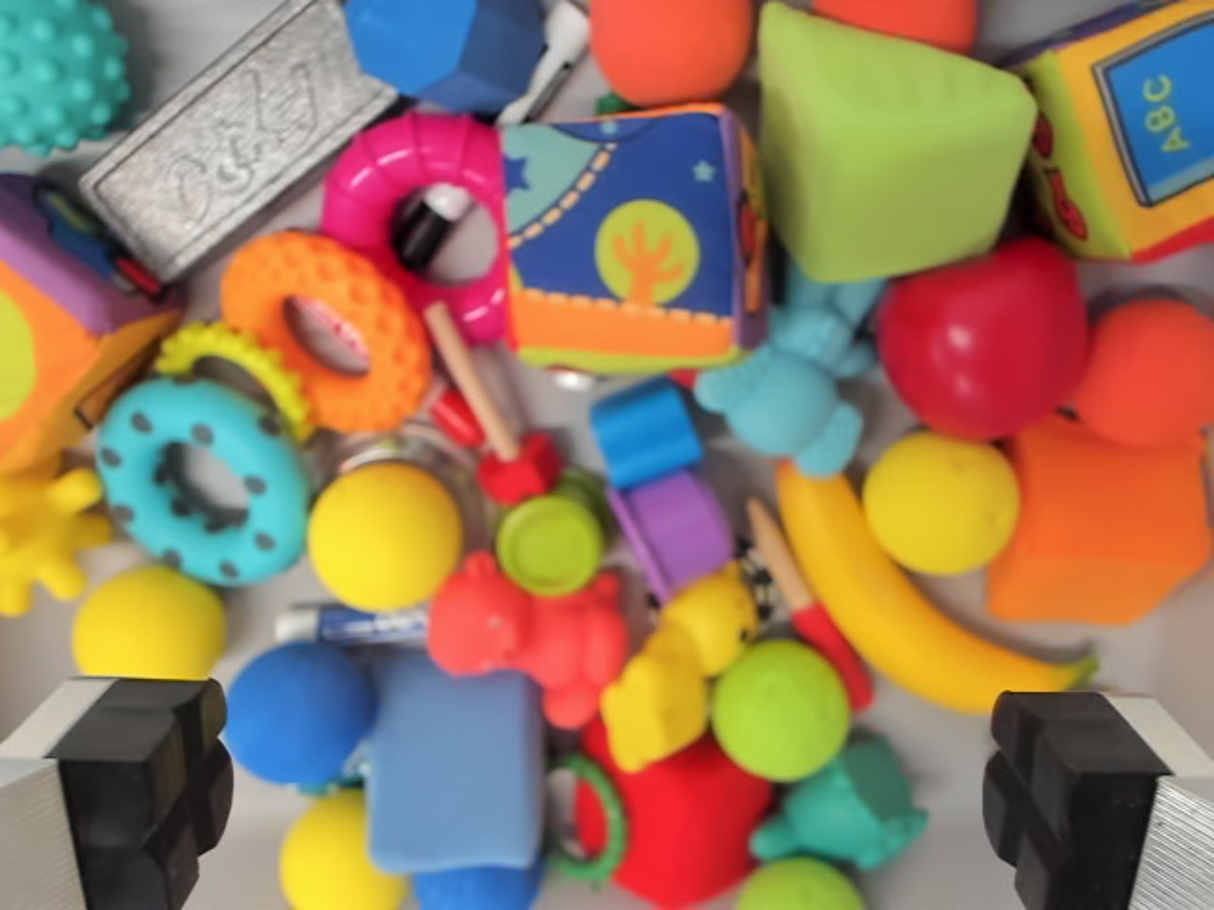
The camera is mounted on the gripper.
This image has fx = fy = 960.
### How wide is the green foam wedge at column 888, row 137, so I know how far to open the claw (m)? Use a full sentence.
For the green foam wedge at column 888, row 137, the width is 0.093 m.

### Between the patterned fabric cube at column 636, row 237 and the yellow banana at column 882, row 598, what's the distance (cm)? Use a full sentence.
The Euclidean distance from the patterned fabric cube at column 636, row 237 to the yellow banana at column 882, row 598 measures 20.6 cm.

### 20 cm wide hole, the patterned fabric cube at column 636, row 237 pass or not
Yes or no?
yes

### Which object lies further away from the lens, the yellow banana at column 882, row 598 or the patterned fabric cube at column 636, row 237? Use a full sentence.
Out of the yellow banana at column 882, row 598 and the patterned fabric cube at column 636, row 237, the one further from the camera is the yellow banana.

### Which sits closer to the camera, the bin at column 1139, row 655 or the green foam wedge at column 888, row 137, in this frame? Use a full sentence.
Of the green foam wedge at column 888, row 137 and the bin at column 1139, row 655, the one nearer the lens is the green foam wedge.

